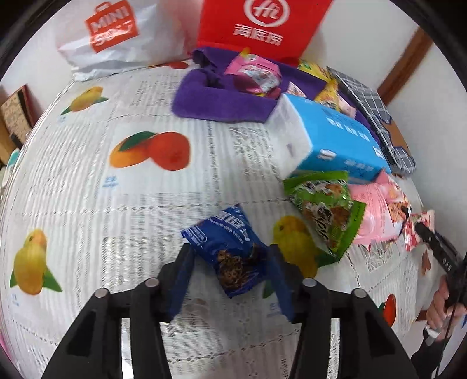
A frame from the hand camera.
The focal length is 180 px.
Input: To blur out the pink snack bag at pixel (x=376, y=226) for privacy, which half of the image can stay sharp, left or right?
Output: left
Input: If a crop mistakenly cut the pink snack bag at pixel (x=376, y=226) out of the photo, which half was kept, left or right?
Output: left
